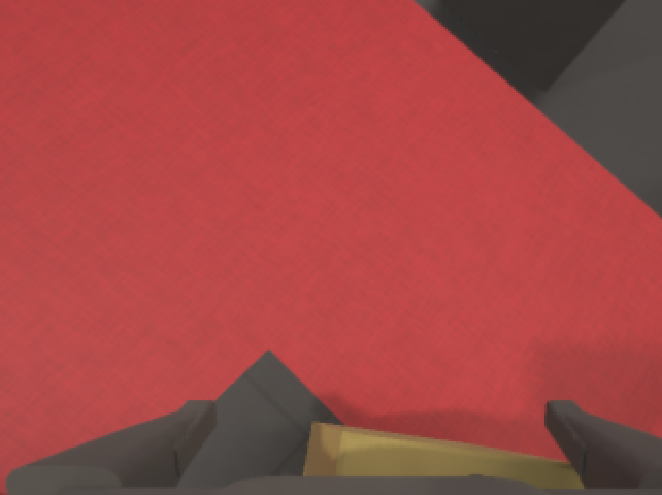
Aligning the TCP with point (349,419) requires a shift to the left.
